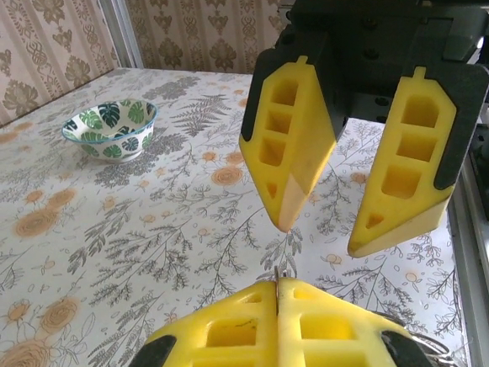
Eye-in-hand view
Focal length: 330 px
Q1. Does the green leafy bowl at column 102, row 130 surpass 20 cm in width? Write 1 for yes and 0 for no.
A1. 0

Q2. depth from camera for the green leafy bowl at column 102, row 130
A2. 48.0 cm

